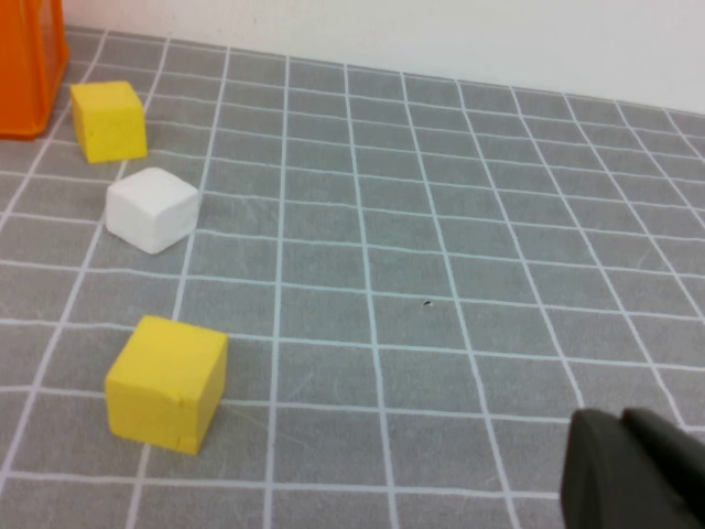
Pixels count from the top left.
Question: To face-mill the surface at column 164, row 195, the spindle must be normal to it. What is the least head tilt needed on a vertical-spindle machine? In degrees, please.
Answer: Roughly 5°

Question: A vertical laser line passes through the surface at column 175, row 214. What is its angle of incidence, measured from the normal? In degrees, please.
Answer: Roughly 89°

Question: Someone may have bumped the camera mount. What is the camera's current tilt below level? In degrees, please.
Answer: Roughly 39°

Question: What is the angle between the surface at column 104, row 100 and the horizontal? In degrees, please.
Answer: Roughly 2°

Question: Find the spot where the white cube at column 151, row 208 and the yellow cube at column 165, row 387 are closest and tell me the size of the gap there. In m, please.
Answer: Roughly 0.08 meters

